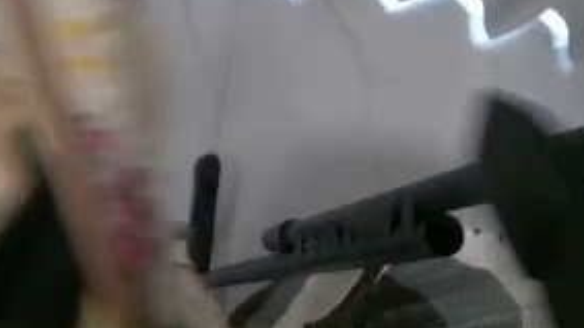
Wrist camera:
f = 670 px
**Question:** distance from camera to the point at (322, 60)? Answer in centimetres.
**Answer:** That's 119.1 centimetres.

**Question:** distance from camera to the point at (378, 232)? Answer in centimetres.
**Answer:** That's 41.8 centimetres.

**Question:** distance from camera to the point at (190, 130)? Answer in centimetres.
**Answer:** That's 108.9 centimetres.

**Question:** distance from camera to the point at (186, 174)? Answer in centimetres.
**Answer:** That's 107.6 centimetres.

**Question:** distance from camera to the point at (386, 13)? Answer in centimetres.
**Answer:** That's 124.7 centimetres.

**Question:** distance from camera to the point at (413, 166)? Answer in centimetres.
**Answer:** That's 122.3 centimetres.

